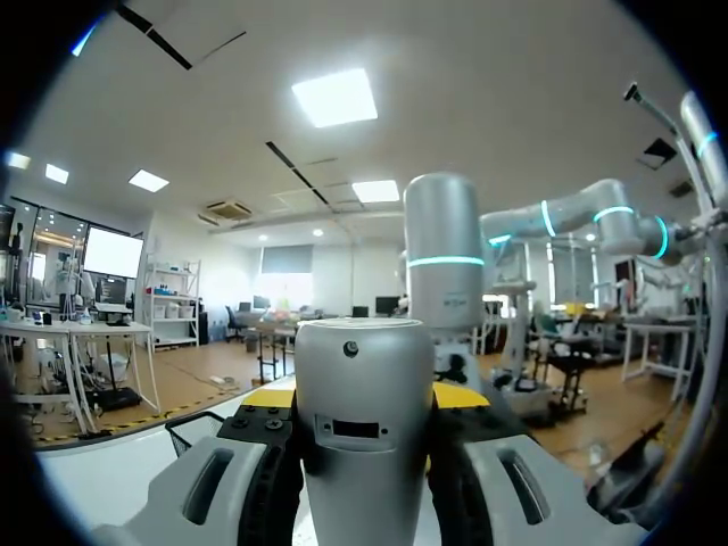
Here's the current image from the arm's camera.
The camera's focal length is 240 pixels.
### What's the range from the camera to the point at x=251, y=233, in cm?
474.6

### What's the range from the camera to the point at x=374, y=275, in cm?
527.0

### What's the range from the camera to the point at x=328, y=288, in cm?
534.4

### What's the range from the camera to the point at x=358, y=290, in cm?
527.3

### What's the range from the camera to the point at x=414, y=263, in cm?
26.9

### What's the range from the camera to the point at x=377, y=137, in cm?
211.7

